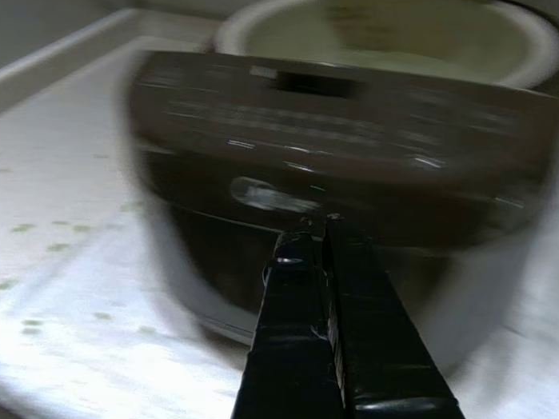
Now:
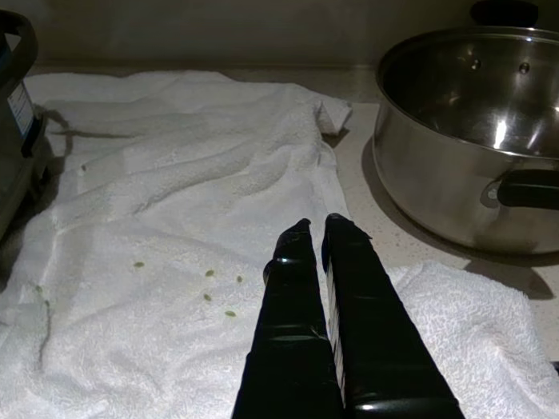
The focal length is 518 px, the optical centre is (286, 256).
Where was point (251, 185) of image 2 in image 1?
out of view
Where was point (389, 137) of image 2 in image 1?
out of view
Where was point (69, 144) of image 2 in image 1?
hidden
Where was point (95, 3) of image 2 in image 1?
[540, 4]
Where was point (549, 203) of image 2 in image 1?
out of view
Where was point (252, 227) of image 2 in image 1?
out of view
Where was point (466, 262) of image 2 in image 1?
out of view
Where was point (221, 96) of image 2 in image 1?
out of view
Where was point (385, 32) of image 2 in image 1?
out of view
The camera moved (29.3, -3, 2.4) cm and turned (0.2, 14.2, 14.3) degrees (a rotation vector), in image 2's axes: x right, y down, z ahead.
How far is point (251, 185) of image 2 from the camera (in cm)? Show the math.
Same point in image 1: out of view, so can't triangulate
Estimated depth ≈ 51.0 cm
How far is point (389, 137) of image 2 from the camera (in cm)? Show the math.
Same point in image 1: out of view, so can't triangulate
Estimated depth ≈ 44.7 cm
